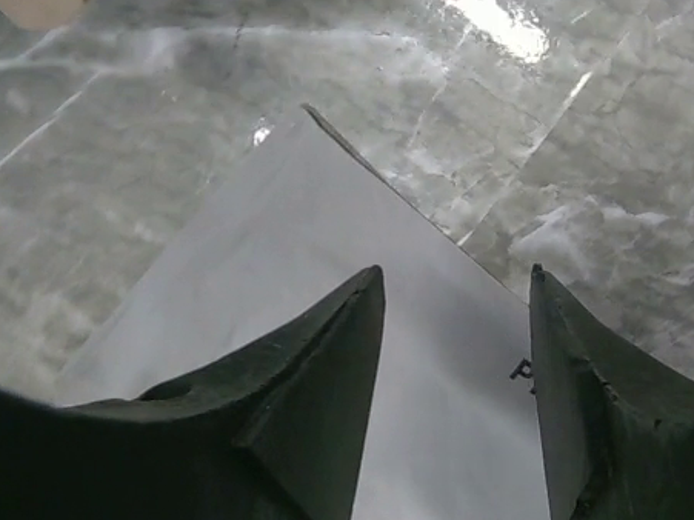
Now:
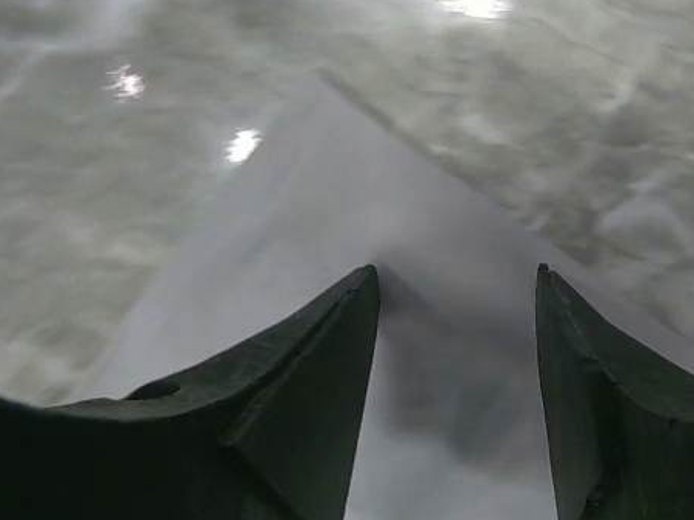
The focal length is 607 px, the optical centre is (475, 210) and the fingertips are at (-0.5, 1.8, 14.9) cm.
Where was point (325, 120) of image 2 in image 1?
[305, 142]
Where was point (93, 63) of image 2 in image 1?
[137, 85]
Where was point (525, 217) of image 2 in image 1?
[453, 235]
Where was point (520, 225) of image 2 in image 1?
[450, 241]
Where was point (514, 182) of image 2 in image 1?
[446, 206]
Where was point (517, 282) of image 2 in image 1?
[445, 288]
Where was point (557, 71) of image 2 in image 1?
[485, 121]
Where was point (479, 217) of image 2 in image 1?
[418, 232]
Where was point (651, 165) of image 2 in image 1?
[556, 202]
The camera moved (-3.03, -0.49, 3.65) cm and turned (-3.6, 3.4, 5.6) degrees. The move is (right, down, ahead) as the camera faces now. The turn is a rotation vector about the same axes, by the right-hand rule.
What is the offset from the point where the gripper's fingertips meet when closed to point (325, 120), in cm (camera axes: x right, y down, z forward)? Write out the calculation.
Match in image 1: (305, 142)
Lens distortion: small
Without the rotation = (305, 142) rotated by (3.6, -3.4, -5.6) degrees = (256, 121)
Shift in x = 256 - 325 = -69 px
Pixels from centre = 256 - 475 = -219 px
Depth = (focal length · move right - pixels from centre · move ahead) / shift = (607 · (-3.03) - (-219) · 3.65) / (-69) = (-1839.21 - (-799.35)) / (-69) = -1039.86 / (-69) = 15.1 cm
Right of the camera = (x - centre x) · depth / focal length = (325 - 475) · 15.1 / 607 = -3.7 cm
Down from the camera = (y - centre y) · depth / focal length = (120 - 210) · 15.1 / 607 = -2.2 cm
Offset = (right, down, depth) - fingertips = (-3.7, -2.2, 15.1) - (-0.5, 1.8, 14.9) = (-3.2, -4.0, 0.2) cm
Would the fingertips close on that exact spot? no
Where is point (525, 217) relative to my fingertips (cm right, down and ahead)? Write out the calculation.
Match in image 1: (453, 235)
Lens distortion: small
Without the rotation = (453, 235) rotated by (3.6, -3.4, -5.6) degrees = (418, 201)
Shift in x = 418 - 525 = -107 px
Pixels from centre = 418 - 475 = -57 px
Depth = (focal length · move right - pixels from centre · move ahead) / shift = (607 · (-3.03) - (-57) · 3.65) / (-107) = (-1839.21 - (-208.05)) / (-107) = -1631.16 / (-107) = 15.2 cm
Right of the camera = (x - centre x) · depth / focal length = (525 - 475) · 15.2 / 607 = 1.3 cm
Down from the camera = (y - centre y) · depth / focal length = (217 - 210) · 15.2 / 607 = 0.2 cm
Offset = (right, down, depth) - fingertips = (1.3, 0.2, 15.2) - (-0.5, 1.8, 14.9) = (1.8, -1.6, 0.3) cm
Would the fingertips close on that exact spot? maybe
